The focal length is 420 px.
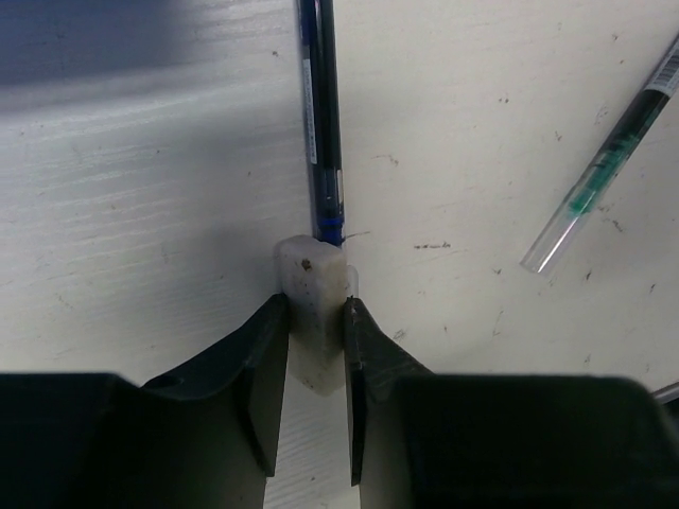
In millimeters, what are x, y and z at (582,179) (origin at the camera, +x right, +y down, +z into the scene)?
(104, -33, 171)

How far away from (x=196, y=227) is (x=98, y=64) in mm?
51

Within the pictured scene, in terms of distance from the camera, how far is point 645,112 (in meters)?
0.16

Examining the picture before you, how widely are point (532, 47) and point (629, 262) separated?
12.5 cm

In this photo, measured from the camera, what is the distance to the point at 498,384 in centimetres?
3.3

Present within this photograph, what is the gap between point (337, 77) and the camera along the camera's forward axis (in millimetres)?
127

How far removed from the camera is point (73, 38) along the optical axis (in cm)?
10.3

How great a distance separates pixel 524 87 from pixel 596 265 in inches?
3.91

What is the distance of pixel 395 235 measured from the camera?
15.5cm

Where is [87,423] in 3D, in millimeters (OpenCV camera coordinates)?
(-21, 14, 35)

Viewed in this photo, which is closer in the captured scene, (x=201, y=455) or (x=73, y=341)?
(x=201, y=455)

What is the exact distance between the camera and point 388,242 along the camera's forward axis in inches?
6.12

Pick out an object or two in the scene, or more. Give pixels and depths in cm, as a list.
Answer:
- short white stick (310,270): 13.0 cm
- blue pen (320,118): 12.6 cm
- green-inked pen (599,175): 16.8 cm

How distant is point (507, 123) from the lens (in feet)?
0.50

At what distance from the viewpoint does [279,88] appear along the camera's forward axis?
123 mm

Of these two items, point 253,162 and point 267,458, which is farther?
point 253,162

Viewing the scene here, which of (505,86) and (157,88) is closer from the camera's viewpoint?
(157,88)

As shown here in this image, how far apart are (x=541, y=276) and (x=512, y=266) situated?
0.060ft
